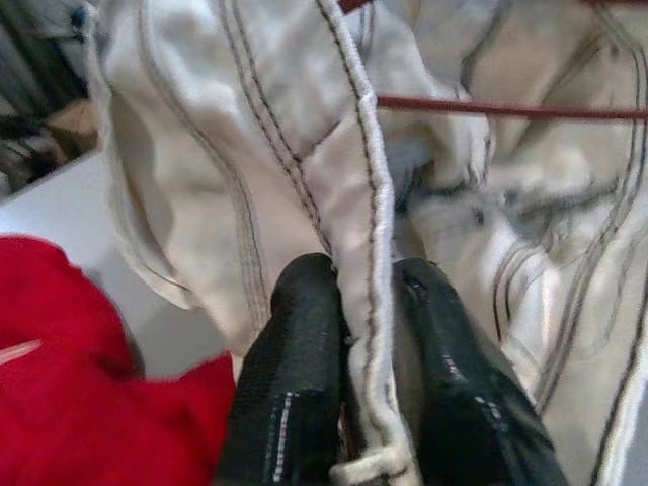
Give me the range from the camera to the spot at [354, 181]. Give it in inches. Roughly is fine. 3 inches
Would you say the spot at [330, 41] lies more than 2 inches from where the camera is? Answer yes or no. yes
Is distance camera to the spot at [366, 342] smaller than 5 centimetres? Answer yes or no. no
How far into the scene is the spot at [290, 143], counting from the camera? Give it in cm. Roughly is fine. 10 centimetres
